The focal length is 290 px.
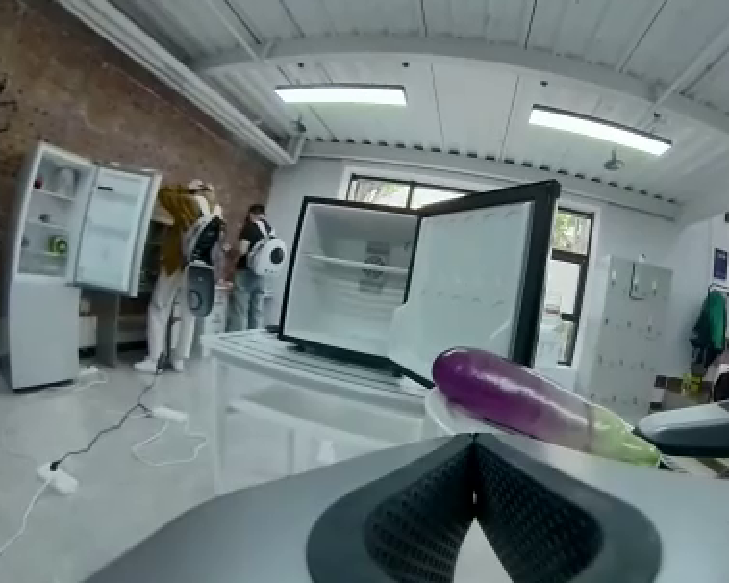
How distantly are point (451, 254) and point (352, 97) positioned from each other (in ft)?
7.554

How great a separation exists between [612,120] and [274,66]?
3.240 meters

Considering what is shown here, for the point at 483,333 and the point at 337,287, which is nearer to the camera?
the point at 483,333

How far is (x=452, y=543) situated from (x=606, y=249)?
401.3 centimetres

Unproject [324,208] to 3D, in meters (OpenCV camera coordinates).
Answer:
(-0.135, -0.261, 0.947)

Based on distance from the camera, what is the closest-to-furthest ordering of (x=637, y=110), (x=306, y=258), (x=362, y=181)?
(x=306, y=258), (x=637, y=110), (x=362, y=181)

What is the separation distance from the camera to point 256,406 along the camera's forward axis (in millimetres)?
983

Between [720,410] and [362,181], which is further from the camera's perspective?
[362,181]

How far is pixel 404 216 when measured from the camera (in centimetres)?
84.9

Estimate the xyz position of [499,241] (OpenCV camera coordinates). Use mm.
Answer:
(257, -101, 518)

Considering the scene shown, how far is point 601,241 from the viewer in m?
2.777

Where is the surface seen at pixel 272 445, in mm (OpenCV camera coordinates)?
(-565, 857, 1614)

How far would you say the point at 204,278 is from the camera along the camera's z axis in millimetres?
2577

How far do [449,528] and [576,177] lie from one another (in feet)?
13.668

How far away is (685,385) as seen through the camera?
213.5 centimetres

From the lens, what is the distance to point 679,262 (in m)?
2.326

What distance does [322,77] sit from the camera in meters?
2.643

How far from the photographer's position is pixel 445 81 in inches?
87.15

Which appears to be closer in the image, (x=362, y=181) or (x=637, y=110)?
(x=637, y=110)

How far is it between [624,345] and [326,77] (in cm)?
436.9

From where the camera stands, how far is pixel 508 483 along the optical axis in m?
0.074

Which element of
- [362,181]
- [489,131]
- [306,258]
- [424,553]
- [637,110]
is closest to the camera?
[424,553]

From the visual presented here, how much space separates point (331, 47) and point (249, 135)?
1866mm
